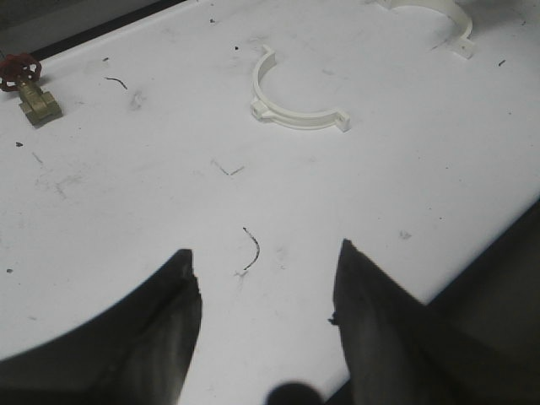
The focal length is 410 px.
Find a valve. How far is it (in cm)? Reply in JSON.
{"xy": [19, 69], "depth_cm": 45.4}
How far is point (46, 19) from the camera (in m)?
0.490
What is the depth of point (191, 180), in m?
0.417
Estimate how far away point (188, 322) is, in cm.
10.6
